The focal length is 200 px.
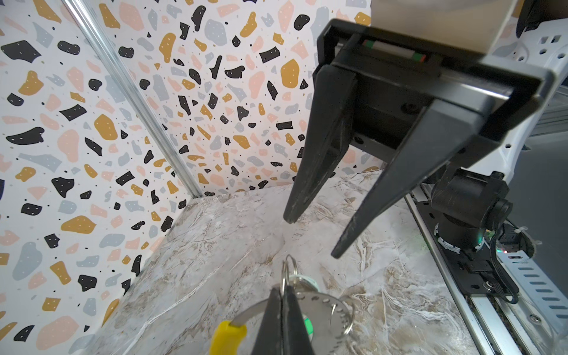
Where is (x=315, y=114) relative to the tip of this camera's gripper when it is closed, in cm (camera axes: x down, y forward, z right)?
(-8.6, 1.0, 2.0)

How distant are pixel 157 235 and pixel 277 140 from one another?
49.6 centimetres

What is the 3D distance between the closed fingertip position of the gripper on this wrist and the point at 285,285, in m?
0.008

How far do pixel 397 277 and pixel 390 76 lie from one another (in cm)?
37.6

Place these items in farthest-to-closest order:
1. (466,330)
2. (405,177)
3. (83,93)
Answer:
1. (83,93)
2. (466,330)
3. (405,177)

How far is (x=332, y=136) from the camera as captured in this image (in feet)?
0.337

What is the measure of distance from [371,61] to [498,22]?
0.134 ft

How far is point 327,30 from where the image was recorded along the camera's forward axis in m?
0.108

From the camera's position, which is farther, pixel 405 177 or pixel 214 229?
pixel 214 229

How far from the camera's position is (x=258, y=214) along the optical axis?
603mm

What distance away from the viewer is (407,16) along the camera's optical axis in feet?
0.281

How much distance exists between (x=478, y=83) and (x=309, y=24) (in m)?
0.515

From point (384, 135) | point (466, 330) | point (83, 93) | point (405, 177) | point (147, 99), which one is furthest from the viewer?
point (147, 99)

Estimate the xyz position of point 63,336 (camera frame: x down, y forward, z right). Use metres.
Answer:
(0.298, 0.420, -0.463)

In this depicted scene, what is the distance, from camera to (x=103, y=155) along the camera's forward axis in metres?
0.542

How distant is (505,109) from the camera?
8.5 cm

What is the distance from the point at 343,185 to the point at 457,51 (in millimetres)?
520

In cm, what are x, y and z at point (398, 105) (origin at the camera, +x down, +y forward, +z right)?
(-3.8, 9.8, 5.8)

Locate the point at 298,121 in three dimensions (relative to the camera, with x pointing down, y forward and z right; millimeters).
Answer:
(-190, 618, 59)

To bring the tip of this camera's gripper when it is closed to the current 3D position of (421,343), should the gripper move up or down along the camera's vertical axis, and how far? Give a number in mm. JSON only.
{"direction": "down", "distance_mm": 161}

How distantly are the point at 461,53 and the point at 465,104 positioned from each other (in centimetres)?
2.4

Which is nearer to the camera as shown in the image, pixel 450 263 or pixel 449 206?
pixel 449 206

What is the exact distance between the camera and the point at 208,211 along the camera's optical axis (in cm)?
69.4

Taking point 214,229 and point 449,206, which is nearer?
point 449,206

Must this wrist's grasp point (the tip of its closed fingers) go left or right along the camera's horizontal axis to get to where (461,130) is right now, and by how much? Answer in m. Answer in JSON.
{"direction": "right", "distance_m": 0.072}

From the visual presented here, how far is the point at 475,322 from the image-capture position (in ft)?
0.944

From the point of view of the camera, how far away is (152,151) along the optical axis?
2.252 ft
